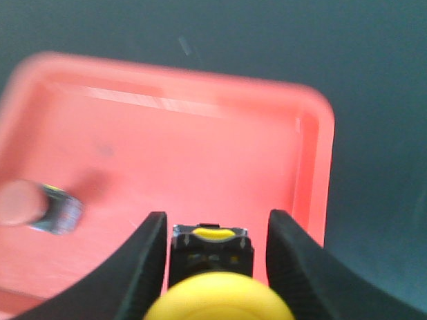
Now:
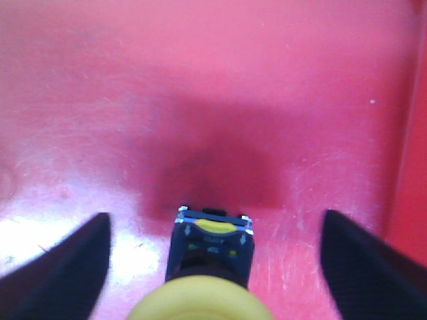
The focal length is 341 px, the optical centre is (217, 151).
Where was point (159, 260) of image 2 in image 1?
hidden
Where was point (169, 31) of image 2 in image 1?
[198, 140]
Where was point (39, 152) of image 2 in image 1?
[138, 187]
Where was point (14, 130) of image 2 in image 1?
[129, 177]
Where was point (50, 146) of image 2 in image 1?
[143, 184]
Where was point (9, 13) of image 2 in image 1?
[135, 131]
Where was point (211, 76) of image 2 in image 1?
[215, 158]
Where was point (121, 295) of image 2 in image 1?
hidden
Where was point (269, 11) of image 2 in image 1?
[240, 134]
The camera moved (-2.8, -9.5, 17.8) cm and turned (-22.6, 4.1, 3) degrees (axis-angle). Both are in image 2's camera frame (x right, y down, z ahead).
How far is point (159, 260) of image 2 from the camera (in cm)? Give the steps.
Same point in image 1: hidden, so can't triangulate
Depth ≈ 15.7 cm
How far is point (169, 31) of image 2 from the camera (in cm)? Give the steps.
Same point in image 1: (198, 140)
Lens distortion: small
Without the rotation = (198, 140) rotated by (22.6, -4.1, -3) degrees = (166, -3)
Disparity in y = -3 - 31 = -34 px
Pixels from centre = -3 - 151 = -154 px
Depth = (focal length * move down - pixels from centre * move ahead) / disparity = (341 * (-9.5) - (-154) * 17.8) / (-34) = (-3239.5 - (-2741.2)) / (-34) = -498.3 / (-34) = 14.7 cm
